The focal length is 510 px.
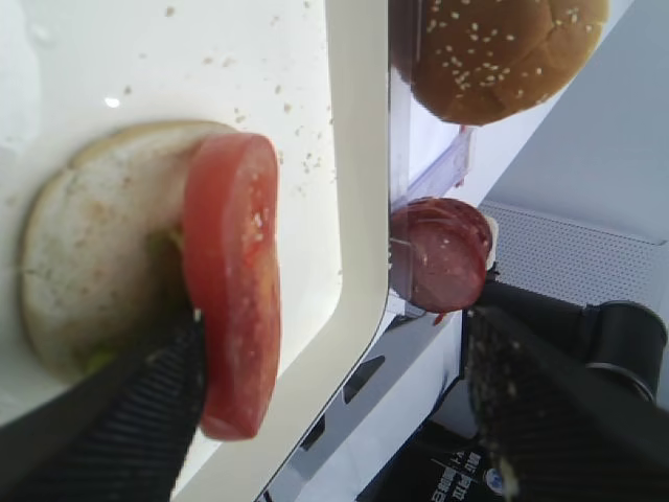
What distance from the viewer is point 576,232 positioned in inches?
65.34

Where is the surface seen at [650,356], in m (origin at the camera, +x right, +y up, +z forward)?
(0.247, -0.101, 0.405)

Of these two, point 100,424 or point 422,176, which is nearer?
point 100,424

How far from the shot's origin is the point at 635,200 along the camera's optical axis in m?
1.55

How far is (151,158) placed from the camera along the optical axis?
0.13 meters

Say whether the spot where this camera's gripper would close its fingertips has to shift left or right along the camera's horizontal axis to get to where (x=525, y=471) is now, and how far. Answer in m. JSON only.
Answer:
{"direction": "right", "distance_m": 0.034}

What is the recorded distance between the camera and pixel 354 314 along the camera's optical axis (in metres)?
0.28

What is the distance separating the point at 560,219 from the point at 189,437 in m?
1.75

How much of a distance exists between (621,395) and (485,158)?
0.42 meters

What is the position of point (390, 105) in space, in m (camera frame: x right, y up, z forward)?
(0.024, 0.053, 0.222)

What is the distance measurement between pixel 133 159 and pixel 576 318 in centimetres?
41.3

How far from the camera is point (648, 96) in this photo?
143.4cm

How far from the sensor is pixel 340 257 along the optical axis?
0.889 ft

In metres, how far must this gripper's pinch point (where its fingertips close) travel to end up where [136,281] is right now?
0.06

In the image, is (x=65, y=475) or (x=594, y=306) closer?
(x=65, y=475)

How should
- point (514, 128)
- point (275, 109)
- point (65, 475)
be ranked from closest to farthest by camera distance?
point (65, 475) → point (275, 109) → point (514, 128)

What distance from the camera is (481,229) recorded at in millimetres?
284

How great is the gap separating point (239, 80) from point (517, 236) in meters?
1.71

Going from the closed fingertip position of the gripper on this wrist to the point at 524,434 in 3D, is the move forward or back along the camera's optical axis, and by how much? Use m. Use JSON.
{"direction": "back", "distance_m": 0.027}

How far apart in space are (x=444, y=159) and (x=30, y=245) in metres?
0.30

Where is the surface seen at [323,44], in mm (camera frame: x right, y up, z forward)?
(-5, 74, 209)

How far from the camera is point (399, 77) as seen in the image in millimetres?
220

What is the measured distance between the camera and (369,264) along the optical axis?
269mm

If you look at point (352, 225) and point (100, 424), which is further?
point (352, 225)

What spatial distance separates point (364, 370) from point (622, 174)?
1.39 meters

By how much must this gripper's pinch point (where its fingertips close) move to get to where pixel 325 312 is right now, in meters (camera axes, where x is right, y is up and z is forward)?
(-0.006, -0.018, 0.153)

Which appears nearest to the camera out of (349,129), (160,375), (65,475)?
(65,475)
